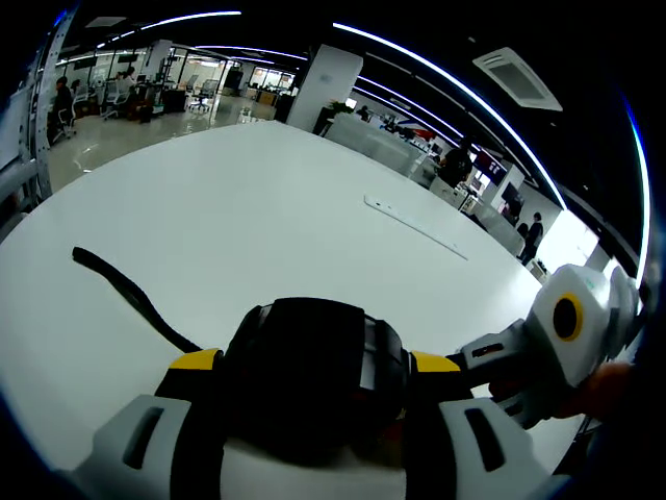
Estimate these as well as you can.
how far away is the surface at column 463, row 144 from the camera in this shot
=> Roughly 225.6cm.
Please compute the straight-line distance between the surface at column 463, row 144 and the surface at column 390, row 171.
=> Roughly 238.1cm.
Need depth of the surface at column 322, row 263 from the camera.
=> Roughly 23.5cm.
which one is more distant the surface at column 433, row 195 or the surface at column 187, row 128
=> The surface at column 187, row 128.
Which is closer to the camera if you compare the surface at column 193, row 152 and the surface at column 200, row 98?
=> The surface at column 193, row 152.
